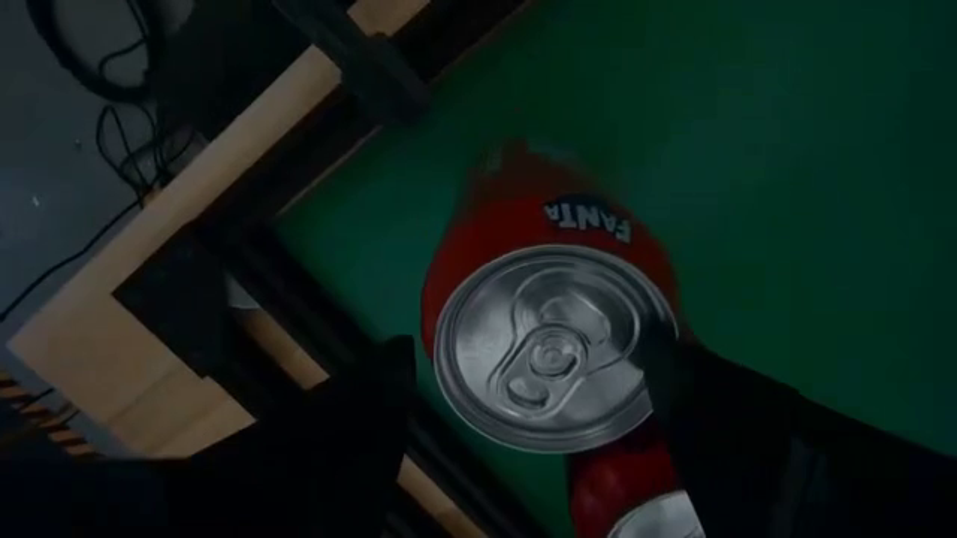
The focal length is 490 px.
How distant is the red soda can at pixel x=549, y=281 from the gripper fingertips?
1.9 cm.
